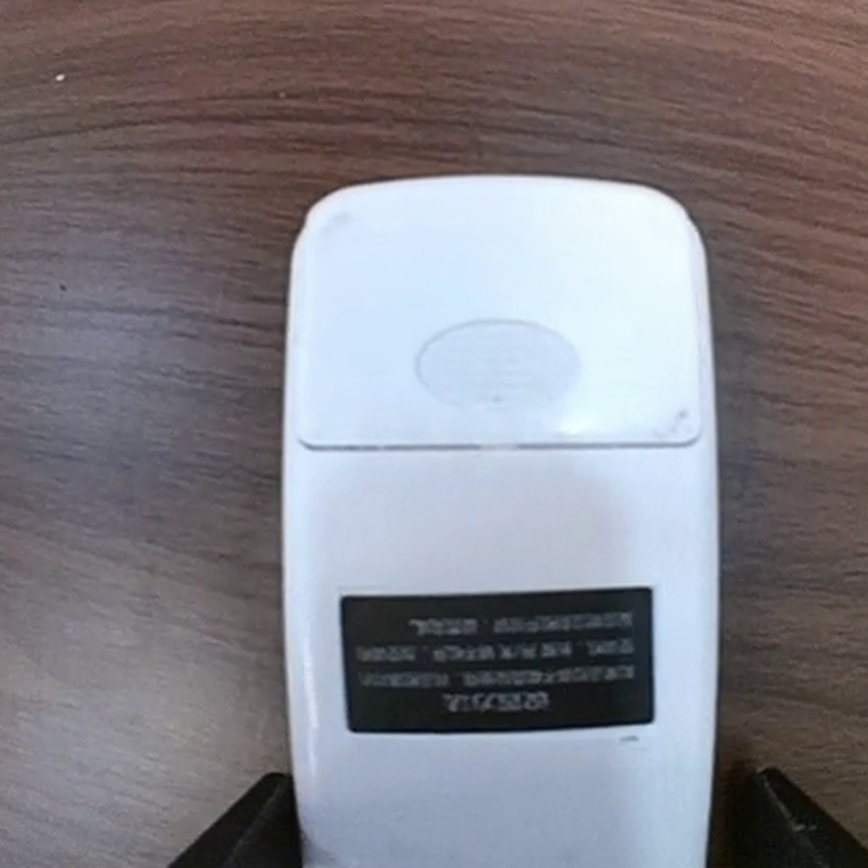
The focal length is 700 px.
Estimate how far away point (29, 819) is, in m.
0.093
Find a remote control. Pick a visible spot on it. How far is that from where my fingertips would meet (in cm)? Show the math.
Where the fingertips would meet: pixel (521, 815), depth ≈ 9.2 cm
Remote control: pixel (497, 569), depth ≈ 8.0 cm
Ahead = object depth − fingertip depth = 8.0 − 9.2 = -1.2 cm
Right of the fingertips ≈ -0.3 cm
Down from the fingertips ≈ -4.0 cm
Distance = √(ahead² + right² + down²) = √((-1.2)² + (-0.3)² + (-4.0)²) = 4.2 cm
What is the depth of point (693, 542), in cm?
8.1
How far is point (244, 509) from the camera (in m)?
0.098
